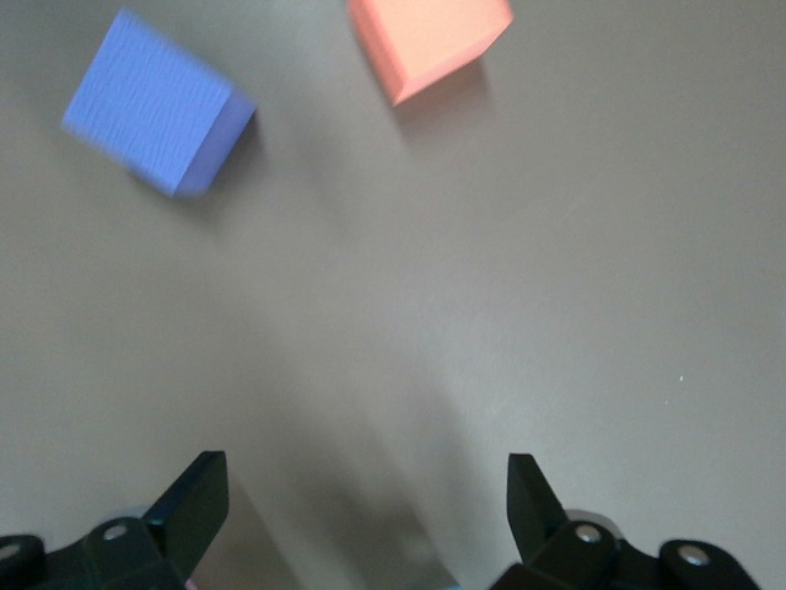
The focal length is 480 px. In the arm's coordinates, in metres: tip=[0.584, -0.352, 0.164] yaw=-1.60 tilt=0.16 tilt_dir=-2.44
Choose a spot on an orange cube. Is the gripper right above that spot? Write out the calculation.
Orange cube: at (415, 42)
Where the gripper would land: (354, 340)
Offset right in the image ≈ 0.035 m
Offset up in the image ≈ 0.171 m
Image right, in the arm's axes = (cos(yaw), sin(yaw)) = (cos(-1.60), sin(-1.60)) = (-0.029, -1.000)
Image up, in the arm's axes = (-sin(yaw), cos(yaw)) = (1.000, -0.029)
Move = offset right × image right + offset up × image up = 0.035 × (-0.029, -1.000) + 0.171 × (1.000, -0.029) = (0.170, -0.040) m
New position = tip + move = (0.584, -0.352) + (0.170, -0.040) = (0.754, -0.392) m
Distance to move = √(0.170² + (-0.040)²) = 0.175 m
Lined up (within 0.02 m)? 0.175 ≥ 0.02, so no
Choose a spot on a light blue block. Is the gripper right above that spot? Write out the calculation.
Light blue block: at (151, 105)
Where the gripper would land: (354, 340)
Offset right in the image ≈ -0.095 m
Offset up in the image ≈ 0.142 m
Image right, in the arm's axes = (cos(yaw), sin(yaw)) = (cos(-1.60), sin(-1.60)) = (-0.029, -1.000)
Image up, in the arm's axes = (-sin(yaw), cos(yaw)) = (1.000, -0.029)
Move = offset right × image right + offset up × image up = -0.095 × (-0.029, -1.000) + 0.142 × (1.000, -0.029) = (0.145, 0.091) m
New position = tip + move = (0.584, -0.352) + (0.145, 0.091) = (0.729, -0.261) m
Distance to move = √(0.145² + 0.091²) = 0.171 m
Lined up (within 0.02 m)? 0.171 ≥ 0.02, so no
